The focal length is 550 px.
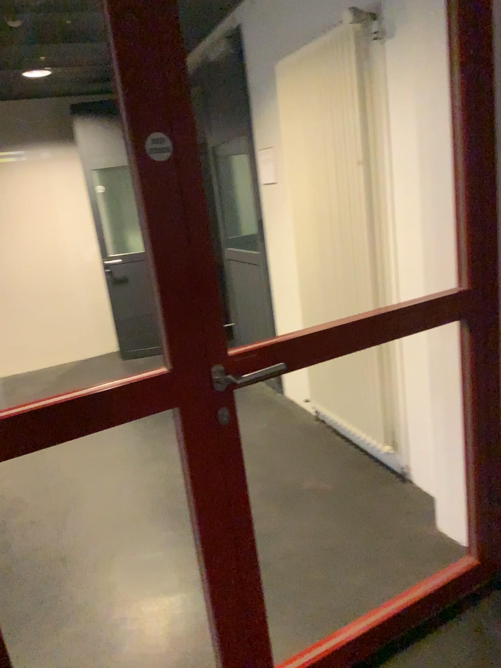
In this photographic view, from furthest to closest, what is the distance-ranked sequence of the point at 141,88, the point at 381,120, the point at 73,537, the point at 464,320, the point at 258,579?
the point at 73,537, the point at 381,120, the point at 258,579, the point at 464,320, the point at 141,88

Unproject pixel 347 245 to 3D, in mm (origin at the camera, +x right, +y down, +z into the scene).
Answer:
(468, -390, 2654)

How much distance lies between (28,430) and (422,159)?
5.20 feet

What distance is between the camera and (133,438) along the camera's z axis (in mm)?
3721

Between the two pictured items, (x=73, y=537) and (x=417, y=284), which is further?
(x=73, y=537)

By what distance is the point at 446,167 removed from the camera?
1893 millimetres

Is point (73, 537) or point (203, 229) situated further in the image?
point (73, 537)

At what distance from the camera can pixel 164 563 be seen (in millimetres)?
2352

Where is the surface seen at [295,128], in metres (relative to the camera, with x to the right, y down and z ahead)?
(0.24, -1.05, 2.92)

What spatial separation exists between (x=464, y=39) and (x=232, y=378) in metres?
1.25

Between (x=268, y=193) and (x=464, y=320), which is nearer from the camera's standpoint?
(x=464, y=320)

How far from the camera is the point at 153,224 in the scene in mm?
1214

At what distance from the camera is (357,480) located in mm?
2793

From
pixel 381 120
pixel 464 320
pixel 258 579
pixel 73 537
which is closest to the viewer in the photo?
pixel 464 320

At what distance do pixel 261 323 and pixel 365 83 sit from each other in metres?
2.15

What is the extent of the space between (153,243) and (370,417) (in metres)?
1.96

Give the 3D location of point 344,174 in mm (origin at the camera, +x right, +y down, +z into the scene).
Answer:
(437, -698, 2547)

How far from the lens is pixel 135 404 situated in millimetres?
1260

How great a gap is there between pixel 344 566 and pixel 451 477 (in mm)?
553

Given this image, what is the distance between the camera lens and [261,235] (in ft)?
12.2

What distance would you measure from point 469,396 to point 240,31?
9.17 feet

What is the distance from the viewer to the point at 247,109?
3549mm

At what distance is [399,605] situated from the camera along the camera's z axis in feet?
6.05
